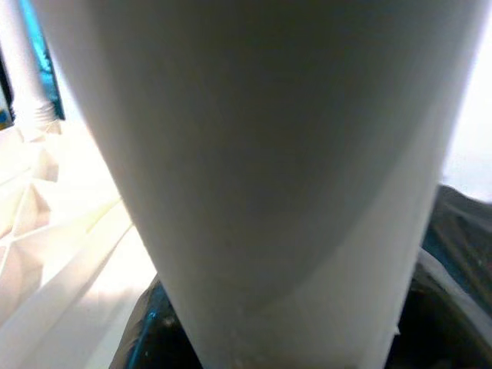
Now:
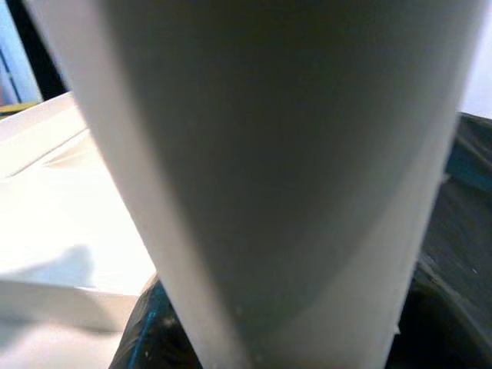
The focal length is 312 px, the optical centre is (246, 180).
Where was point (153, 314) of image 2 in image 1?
on the gripper
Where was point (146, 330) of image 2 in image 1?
on the gripper
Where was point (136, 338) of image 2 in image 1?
on the gripper
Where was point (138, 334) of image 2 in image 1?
on the gripper
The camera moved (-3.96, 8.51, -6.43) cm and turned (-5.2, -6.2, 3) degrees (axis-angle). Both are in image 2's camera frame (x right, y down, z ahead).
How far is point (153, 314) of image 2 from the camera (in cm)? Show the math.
Same point in image 1: it moves with the camera, so can't triangulate
Depth by eye: about 6.4 cm
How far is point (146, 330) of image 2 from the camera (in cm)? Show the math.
Same point in image 1: it moves with the camera, so can't triangulate
Depth by eye: about 6.2 cm
